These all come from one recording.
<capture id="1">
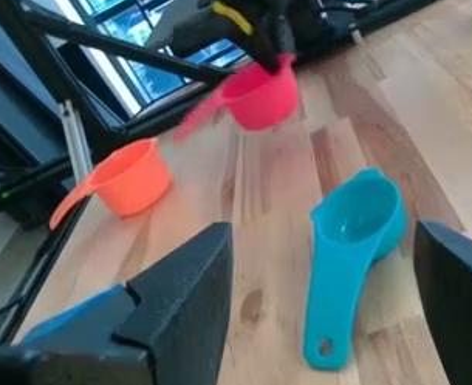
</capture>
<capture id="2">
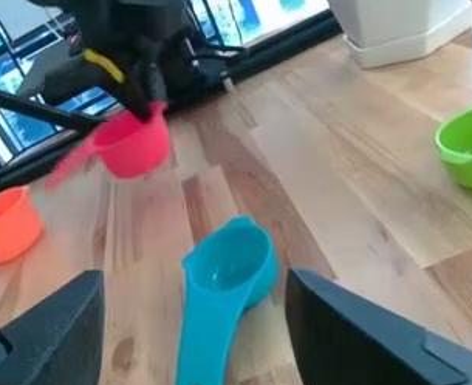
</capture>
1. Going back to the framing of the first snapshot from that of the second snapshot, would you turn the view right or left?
Left.
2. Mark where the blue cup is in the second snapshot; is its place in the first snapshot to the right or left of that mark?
Right.
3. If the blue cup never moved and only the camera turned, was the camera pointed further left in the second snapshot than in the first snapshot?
No.
